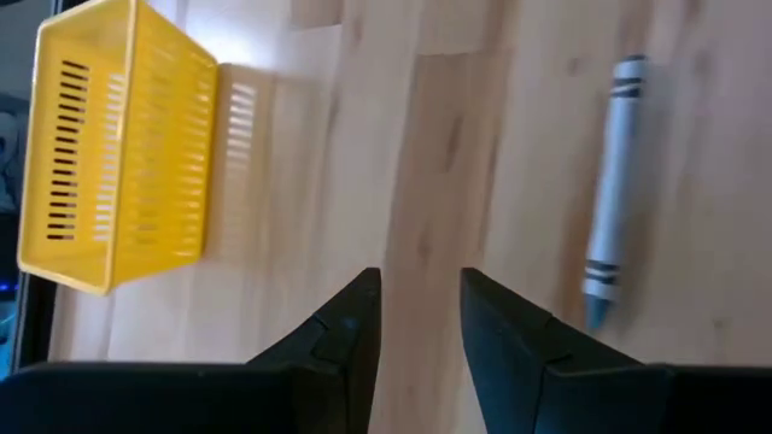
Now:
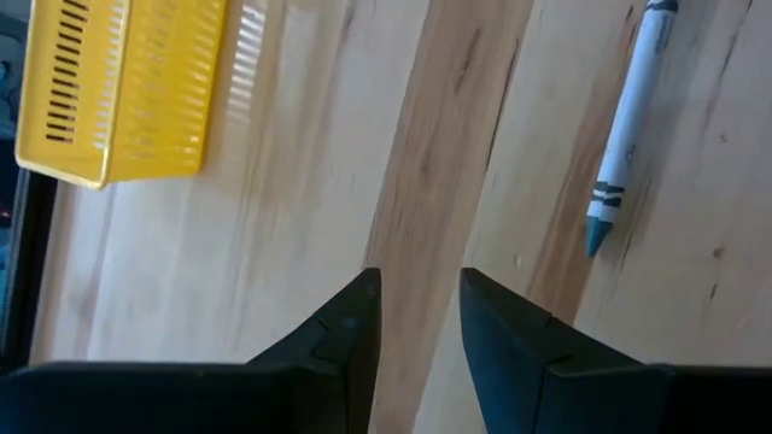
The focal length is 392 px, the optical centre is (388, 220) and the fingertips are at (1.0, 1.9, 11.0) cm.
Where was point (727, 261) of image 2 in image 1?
[728, 332]
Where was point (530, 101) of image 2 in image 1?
[516, 183]
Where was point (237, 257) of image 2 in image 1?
[245, 332]
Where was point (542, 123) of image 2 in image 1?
[530, 203]
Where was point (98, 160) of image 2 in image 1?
[100, 259]
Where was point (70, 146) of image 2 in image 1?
[71, 244]
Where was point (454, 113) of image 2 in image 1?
[445, 193]
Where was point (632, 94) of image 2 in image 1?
[613, 176]
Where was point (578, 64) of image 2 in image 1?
[558, 145]
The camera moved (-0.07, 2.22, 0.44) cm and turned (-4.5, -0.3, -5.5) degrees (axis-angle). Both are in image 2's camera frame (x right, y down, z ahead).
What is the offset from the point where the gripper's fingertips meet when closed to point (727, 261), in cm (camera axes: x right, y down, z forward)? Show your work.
In image 1: (728, 332)
Lens distortion: small
Without the rotation = (728, 332) rotated by (4.5, 0.3, 5.5) degrees = (713, 331)
Parallax in y = 331 - 261 = 70 px
Pixels from centre = 331 - 220 = 111 px
Depth = (focal length × move down - pixels from centre × move ahead) / parallax = (392 × 2.22 - 111 × 0.44) / 70 = (870.24 - 48.84) / 70 = 821.4 / 70 = 11.7 cm
Right of the camera ≈ 10.3 cm
Down from the camera ≈ 1.2 cm
Offset = (right, down, depth) - fingertips = (10.3, 1.2, 11.7) - (1.0, 1.9, 11.0) = (9.3, -0.7, 0.7) cm
Between the fingers? no
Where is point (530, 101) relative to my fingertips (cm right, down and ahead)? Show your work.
In image 1: (516, 183)
Lens distortion: small
Without the rotation = (516, 183) rotated by (4.5, 0.3, 5.5) degrees = (524, 164)
Parallax in y = 164 - 101 = 63 px
Pixels from centre = 164 - 220 = -56 px
Depth = (focal length × move down - pixels from centre × move ahead) / parallax = (392 × 2.22 - (-56) × 0.44) / 63 = (870.24 - (-24.64)) / 63 = 894.88 / 63 = 14.2 cm
Right of the camera = (x - centre x) × depth / focal length = (530 - 388) × 14.2 / 392 = 5.1 cm
Down from the camera = (y - centre y) × depth / focal length = (101 - 220) × 14.2 / 392 = -4.3 cm
Offset = (right, down, depth) - fingertips = (5.1, -4.3, 14.2) - (1.0, 1.9, 11.0) = (4.1, -6.2, 3.2) cm
Between the fingers? no
